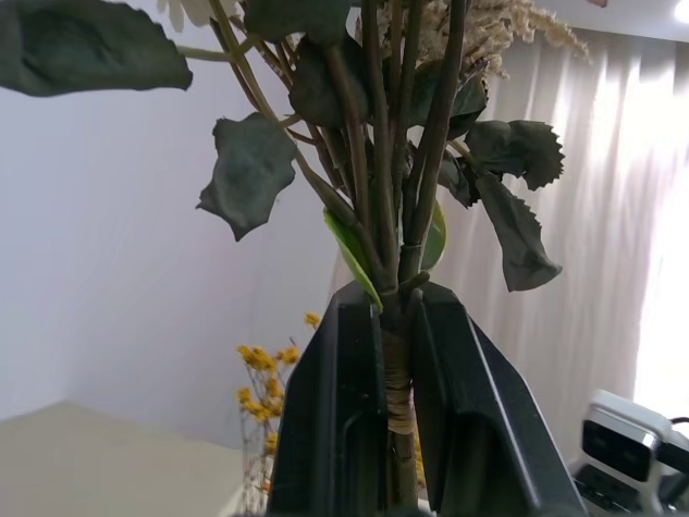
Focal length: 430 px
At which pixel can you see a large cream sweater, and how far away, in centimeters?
Not visible.
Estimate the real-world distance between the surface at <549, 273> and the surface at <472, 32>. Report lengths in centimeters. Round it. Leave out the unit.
6
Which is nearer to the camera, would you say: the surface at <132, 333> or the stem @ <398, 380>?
stem @ <398, 380>
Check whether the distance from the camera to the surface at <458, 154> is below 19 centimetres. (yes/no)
Yes.
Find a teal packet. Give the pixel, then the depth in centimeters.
Can't see any teal packet.
